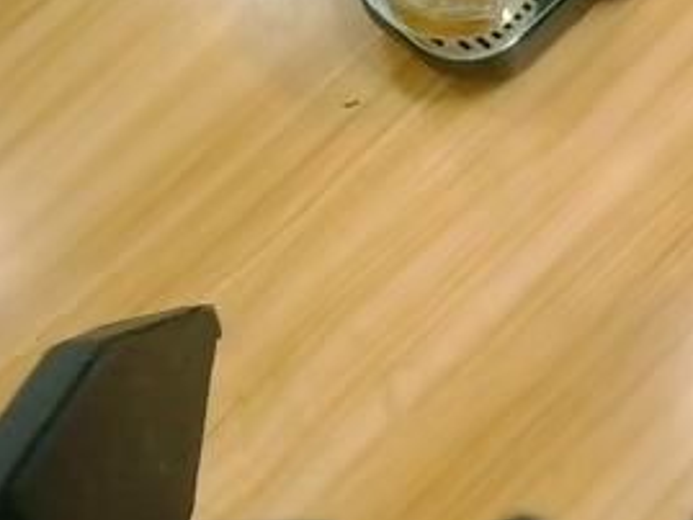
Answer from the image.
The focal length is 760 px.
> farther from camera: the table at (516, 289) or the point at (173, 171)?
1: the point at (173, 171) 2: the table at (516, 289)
1
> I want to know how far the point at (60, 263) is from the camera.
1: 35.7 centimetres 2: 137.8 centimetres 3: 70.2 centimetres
1
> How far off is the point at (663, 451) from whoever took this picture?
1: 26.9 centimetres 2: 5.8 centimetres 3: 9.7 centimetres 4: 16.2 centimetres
1
